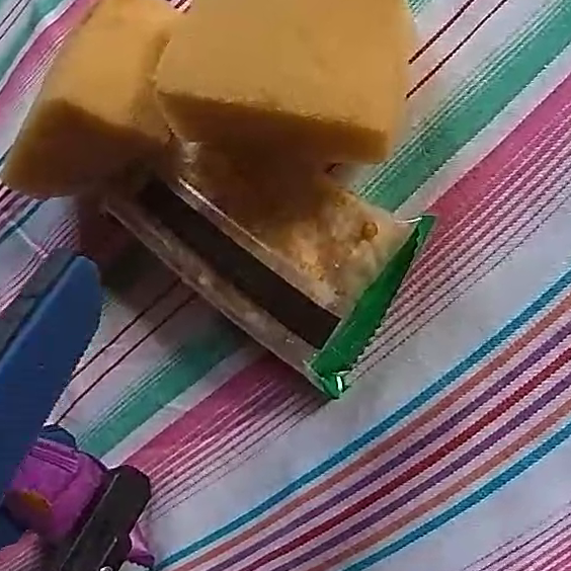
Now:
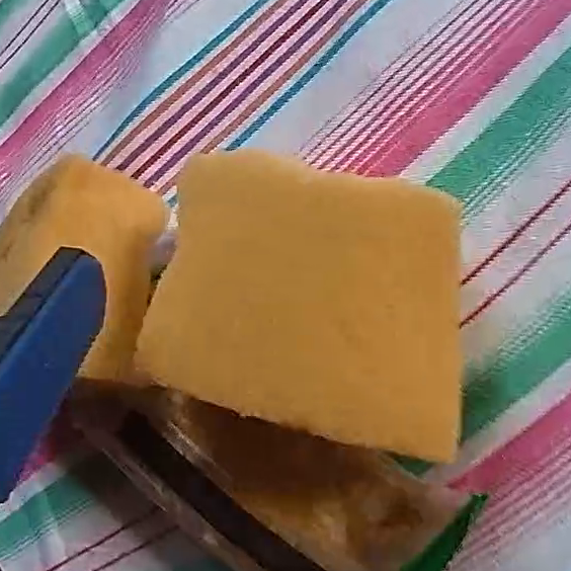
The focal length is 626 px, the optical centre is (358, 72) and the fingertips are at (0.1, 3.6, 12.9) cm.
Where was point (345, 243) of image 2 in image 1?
out of view
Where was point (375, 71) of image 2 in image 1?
out of view
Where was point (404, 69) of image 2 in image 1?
out of view
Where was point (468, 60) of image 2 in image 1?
out of view
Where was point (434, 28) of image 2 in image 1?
out of view
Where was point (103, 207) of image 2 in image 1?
[135, 23]
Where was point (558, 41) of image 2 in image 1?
out of view
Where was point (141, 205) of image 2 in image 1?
[166, 17]
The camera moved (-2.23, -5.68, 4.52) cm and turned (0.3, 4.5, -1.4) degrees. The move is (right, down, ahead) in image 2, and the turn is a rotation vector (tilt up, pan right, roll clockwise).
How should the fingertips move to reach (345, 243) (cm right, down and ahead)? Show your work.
Same point in image 1: out of view, so can't triangulate
Estimated depth ≈ 12.2 cm
Right of the camera = (x - centre x) * depth / focal length = (345 - 358) * 12.2 / 626 = -0.3 cm
Down from the camera = (y - centre y) * depth / focal length = (243 - 72) * 12.2 / 626 = 3.3 cm
From the fingertips = (right, down, depth) - fingertips = (-0.3, 3.3, 12.2) - (0.1, 3.6, 12.9) = (-0.4, -0.3, -0.7) cm
Between the fingers? yes
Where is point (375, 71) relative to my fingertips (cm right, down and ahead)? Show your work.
Same point in image 1: out of view, so can't triangulate
Estimated depth ≈ 17.5 cm
Right of the camera = (x - centre x) * depth / focal length = (375 - 358) * 17.5 / 626 = 0.5 cm
Down from the camera = (y - centre y) * depth / focal length = (71 - 72) * 17.5 / 626 = 0.0 cm
From the fingertips = (right, down, depth) - fingertips = (0.5, 0.0, 17.5) - (0.1, 3.6, 12.9) = (0.4, -3.6, 4.6) cm
Between the fingers? no
